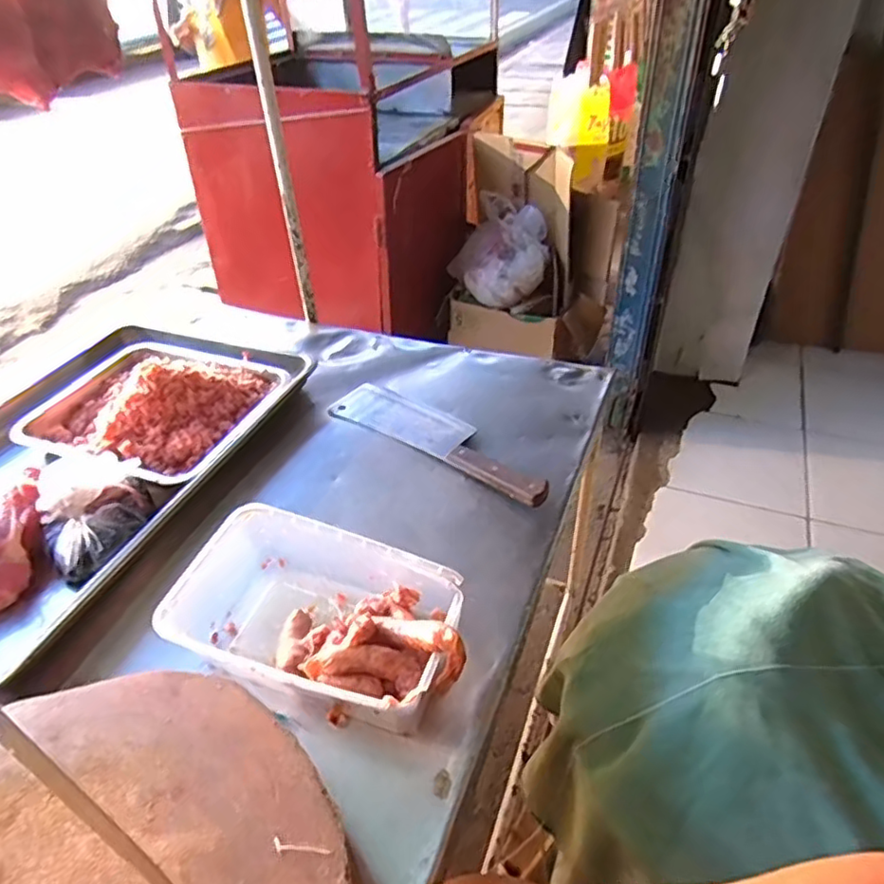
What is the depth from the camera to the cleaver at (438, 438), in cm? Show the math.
Edges: (346, 394), (548, 487)
Actual size across the view ≈ 29.8 cm
Size in the image = √((548 - 346)² + (487 - 394)²) = 222 px
Focal length ≈ 620 px
Depth = focal length × actual size / size in the image = 620 × 29.8 / 222 = 83.2 cm
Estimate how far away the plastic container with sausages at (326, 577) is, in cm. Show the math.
Edges: (177, 579), (439, 672)
Actual size across the view ≈ 25.6 cm
Size in the image = √((439 - 177)² + (672 - 579)²) = 278 px
Depth = focal length × actual size / size in the image = 620 × 25.6 / 278 = 57.1 cm
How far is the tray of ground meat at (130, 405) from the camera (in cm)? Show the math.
Edges: (11, 438), (283, 377)
Actual size across the view ≈ 38.9 cm
Size in the image = √((283 - 11)² + (438 - 377)²) = 279 px
Depth = focal length × actual size / size in the image = 620 × 38.9 / 279 = 86.4 cm
